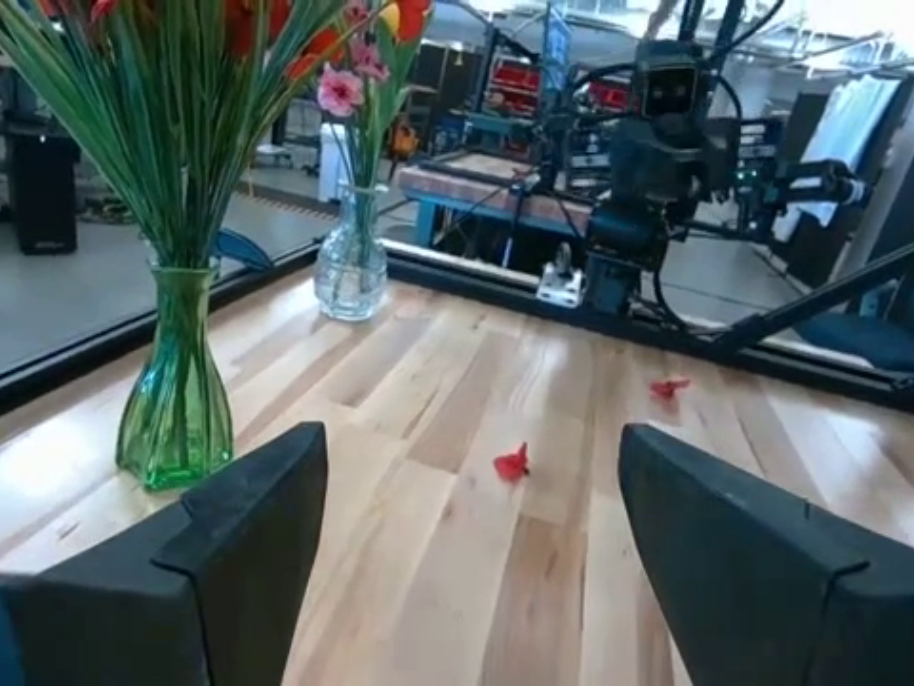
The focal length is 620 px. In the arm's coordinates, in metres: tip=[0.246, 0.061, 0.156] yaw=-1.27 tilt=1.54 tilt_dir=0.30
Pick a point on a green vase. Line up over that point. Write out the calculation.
Green vase: pixel (178, 383)
Going straight down, the gripper lands: below the image
Gap right in the image ~ -0.130 m
Gap up in the image ~ 0.206 m
Image right, in the arm's axes = (cos(yaw), sin(yaw)) = (cos(-1.27), sin(-1.27)) = (0.296, -0.955)
Image up, in the arm's axes = (-sin(yaw), cos(yaw)) = (0.955, 0.296)
Move = gap right * image right + gap up * image up = -0.130 * (0.296, -0.955) + 0.206 * (0.955, 0.296) = (0.158, 0.185) m
New position = tip + move = (0.246, 0.061) + (0.158, 0.185) = (0.404, 0.246) m
Length of the move = sqrt(0.158**2 + 0.185**2) = 0.243 m
Lined up before the move (within 0.02 m)? 0.243 >= 0.02, so no
